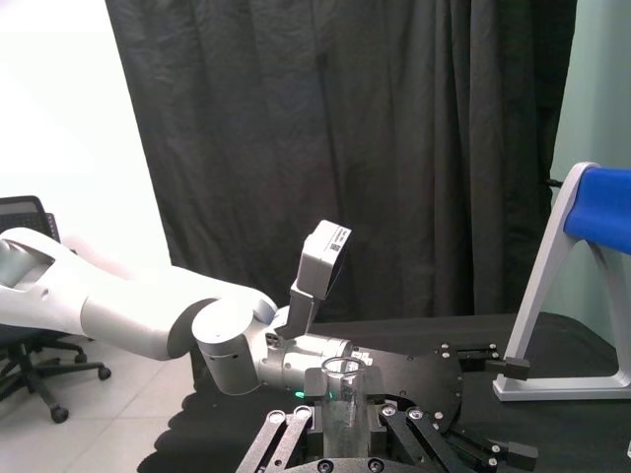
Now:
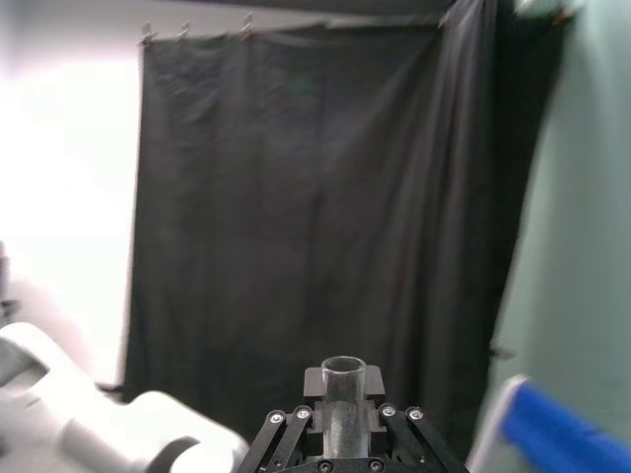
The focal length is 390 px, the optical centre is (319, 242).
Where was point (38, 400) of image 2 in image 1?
[48, 289]
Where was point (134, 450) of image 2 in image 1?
[152, 318]
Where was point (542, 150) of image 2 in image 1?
out of view
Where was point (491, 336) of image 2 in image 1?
[543, 169]
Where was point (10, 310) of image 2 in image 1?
hidden
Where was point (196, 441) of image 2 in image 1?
[215, 299]
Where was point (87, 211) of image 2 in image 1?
[101, 146]
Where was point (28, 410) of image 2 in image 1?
[44, 298]
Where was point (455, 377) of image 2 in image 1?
[504, 214]
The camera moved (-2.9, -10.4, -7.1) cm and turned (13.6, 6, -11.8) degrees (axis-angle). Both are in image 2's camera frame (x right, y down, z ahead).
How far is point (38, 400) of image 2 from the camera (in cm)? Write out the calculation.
Match in image 1: (48, 289)
Lens distortion: small
Corrected for the turn = (48, 289) rotated by (-13.6, -6, 11.8) degrees = (-46, 325)
Shift in x = -46 - 38 = -84 px
Pixels from centre = -46 - 319 = -365 px
Depth = (focal length * move right - pixels from centre * move ahead) / shift = (390 * (-2.9) - (-365) * (-7.1)) / (-84) = (-1131 - 2591.5) / (-84) = -3722.5 / (-84) = 44.3 cm
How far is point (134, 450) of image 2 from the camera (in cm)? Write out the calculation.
Match in image 1: (152, 318)
Lens distortion: small
Corrected for the turn = (152, 318) rotated by (-13.6, -6, 11.8) degrees = (63, 381)
Shift in x = 63 - 134 = -71 px
Pixels from centre = 63 - 319 = -256 px
Depth = (focal length * move right - pixels from centre * move ahead) / shift = (390 * (-2.9) - (-256) * (-7.1)) / (-71) = (-1131 - 1817.6) / (-71) = -2948.6 / (-71) = 41.5 cm
